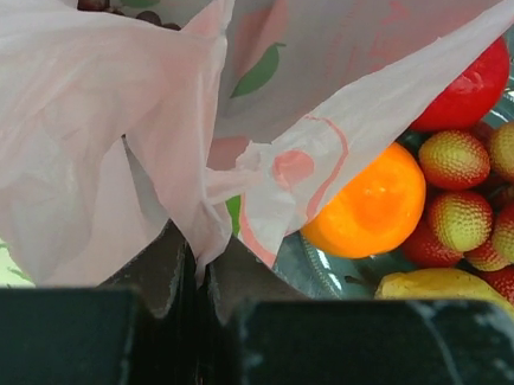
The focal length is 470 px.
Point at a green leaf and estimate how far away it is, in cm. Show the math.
Position in the image: (258, 76)
Endpoints: (241, 95), (279, 52)
Size in pixels = sqrt((279 - 241)^2 + (95 - 52)^2) = 57 px
Actual size: about 4.3 cm
Depth = focal length * actual size / size in pixels = 470 * 4.3 / 57 = 35.5 cm
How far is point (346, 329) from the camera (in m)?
0.032
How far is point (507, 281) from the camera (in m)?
0.298
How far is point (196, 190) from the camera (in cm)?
11.3
